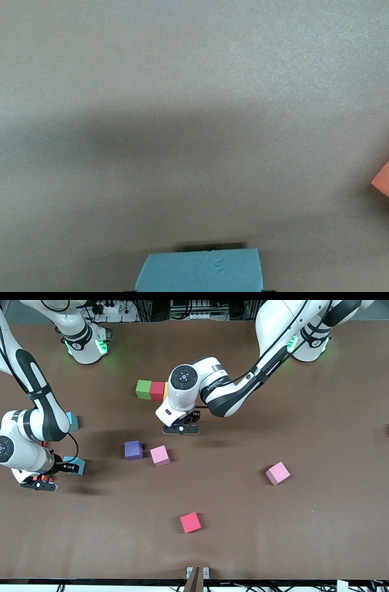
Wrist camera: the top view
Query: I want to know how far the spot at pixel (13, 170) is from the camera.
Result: 207 mm
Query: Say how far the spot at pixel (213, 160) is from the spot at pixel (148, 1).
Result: 88 mm
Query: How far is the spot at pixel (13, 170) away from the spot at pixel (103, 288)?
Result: 85 mm
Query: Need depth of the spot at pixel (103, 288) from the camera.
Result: 212 mm
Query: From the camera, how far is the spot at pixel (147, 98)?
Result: 195 mm
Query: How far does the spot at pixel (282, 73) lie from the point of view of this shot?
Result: 187 mm
